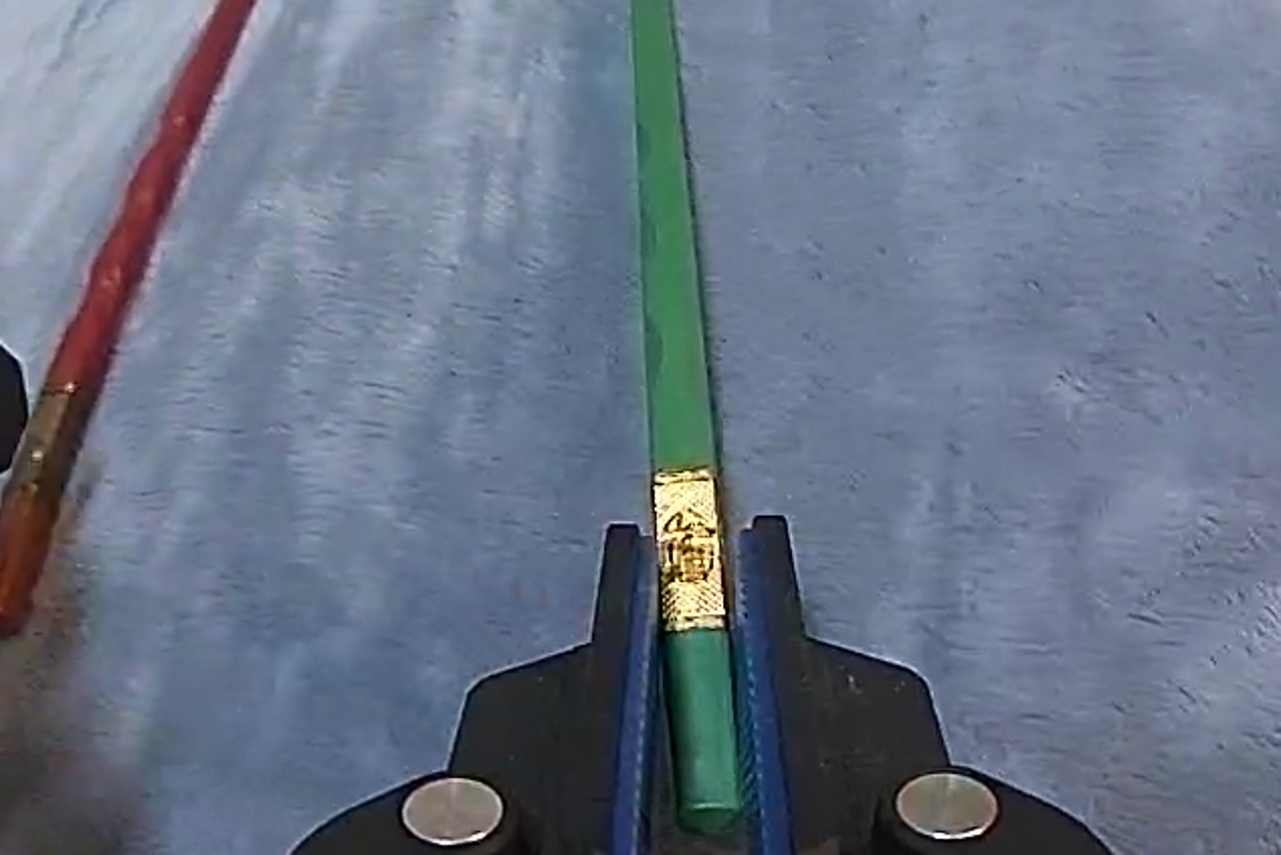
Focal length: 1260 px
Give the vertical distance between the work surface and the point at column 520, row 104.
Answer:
0.0 centimetres.
